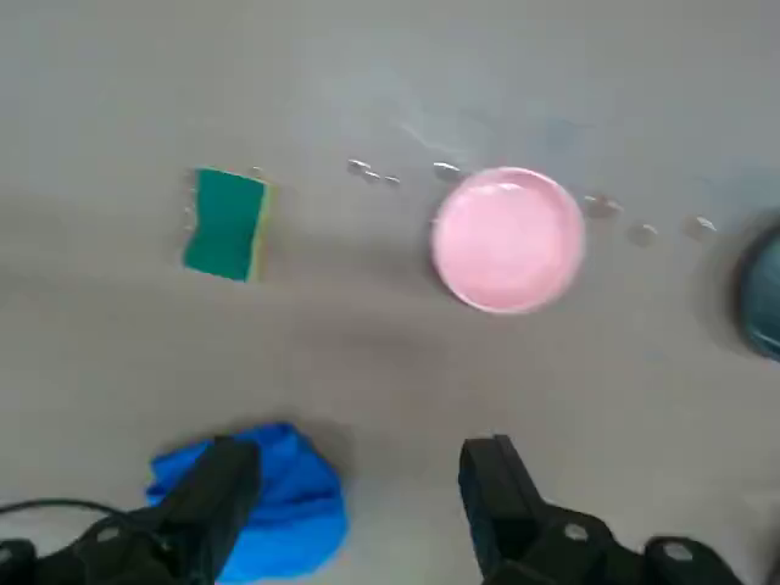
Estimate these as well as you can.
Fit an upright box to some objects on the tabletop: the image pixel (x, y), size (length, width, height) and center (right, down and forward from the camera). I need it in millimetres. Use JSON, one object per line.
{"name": "pink plate", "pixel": [508, 239], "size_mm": [139, 134, 46], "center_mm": [113, -51, 465]}

